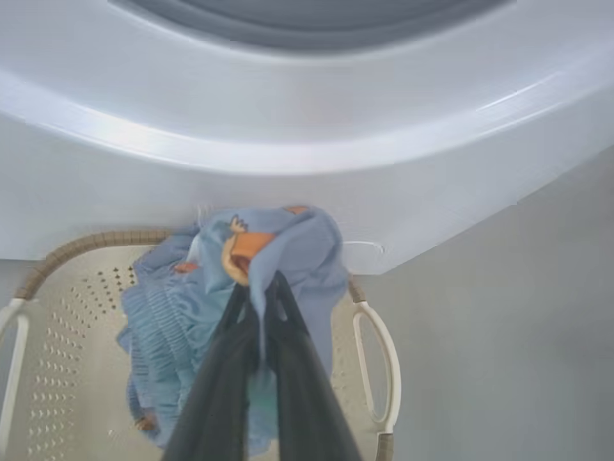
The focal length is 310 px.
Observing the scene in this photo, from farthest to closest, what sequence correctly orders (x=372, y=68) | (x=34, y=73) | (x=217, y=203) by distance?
(x=217, y=203) → (x=372, y=68) → (x=34, y=73)

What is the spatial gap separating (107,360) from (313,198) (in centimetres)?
26.5

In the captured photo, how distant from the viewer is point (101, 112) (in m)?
0.152

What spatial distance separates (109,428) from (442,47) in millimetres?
399

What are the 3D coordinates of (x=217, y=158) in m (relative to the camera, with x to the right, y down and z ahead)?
(-0.057, -0.046, 0.194)

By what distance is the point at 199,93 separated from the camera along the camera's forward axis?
0.160 meters

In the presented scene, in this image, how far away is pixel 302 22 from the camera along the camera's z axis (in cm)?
13.7

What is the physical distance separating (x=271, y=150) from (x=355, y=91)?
6.2 cm

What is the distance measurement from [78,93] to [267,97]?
0.320 ft

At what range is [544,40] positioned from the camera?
0.549 ft

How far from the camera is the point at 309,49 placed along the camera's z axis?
15.3cm

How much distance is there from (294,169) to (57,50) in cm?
14.1

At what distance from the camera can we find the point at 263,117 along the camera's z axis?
0.605ft

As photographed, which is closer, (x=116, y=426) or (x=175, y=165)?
(x=175, y=165)

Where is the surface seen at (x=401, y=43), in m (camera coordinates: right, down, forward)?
(0.048, -0.094, 0.159)

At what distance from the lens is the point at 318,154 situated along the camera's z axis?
0.211 meters

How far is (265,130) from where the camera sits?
0.193 metres

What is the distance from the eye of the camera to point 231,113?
6.97 inches

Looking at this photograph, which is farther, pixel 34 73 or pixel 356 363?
pixel 356 363

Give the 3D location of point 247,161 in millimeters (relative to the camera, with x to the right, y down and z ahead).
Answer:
(-39, -45, 201)

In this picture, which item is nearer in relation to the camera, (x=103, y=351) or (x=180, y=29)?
(x=180, y=29)

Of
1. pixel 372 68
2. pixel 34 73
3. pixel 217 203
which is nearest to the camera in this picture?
pixel 34 73

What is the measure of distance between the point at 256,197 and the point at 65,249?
5.93 inches
